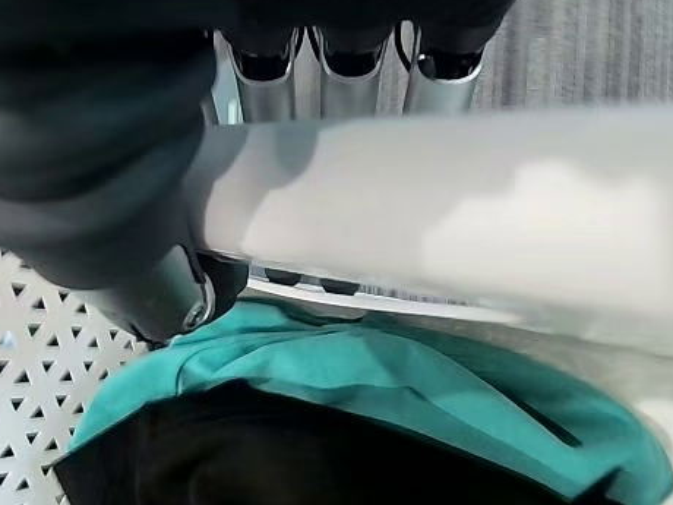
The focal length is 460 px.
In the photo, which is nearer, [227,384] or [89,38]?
[89,38]

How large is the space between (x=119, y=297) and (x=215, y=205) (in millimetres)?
26

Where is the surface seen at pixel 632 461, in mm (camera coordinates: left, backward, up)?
(-89, -143, -63)

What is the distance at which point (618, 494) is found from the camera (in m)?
0.14

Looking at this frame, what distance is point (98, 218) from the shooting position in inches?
2.62

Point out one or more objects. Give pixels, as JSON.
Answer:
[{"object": "teal cloth", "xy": [372, 388]}]

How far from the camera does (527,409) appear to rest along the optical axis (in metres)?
0.16

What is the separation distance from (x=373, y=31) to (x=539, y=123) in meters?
0.04

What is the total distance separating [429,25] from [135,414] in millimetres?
153

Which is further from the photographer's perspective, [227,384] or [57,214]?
[227,384]

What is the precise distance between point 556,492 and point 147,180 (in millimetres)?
146

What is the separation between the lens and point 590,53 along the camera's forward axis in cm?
59.5

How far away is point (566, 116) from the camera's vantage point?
0.08 meters

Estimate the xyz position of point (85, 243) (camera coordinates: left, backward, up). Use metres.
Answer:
(0.039, -0.069, 0.001)

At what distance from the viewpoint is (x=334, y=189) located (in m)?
0.09

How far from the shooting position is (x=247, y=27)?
0.07 m

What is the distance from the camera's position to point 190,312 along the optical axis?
0.10m

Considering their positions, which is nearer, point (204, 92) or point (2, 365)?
point (204, 92)
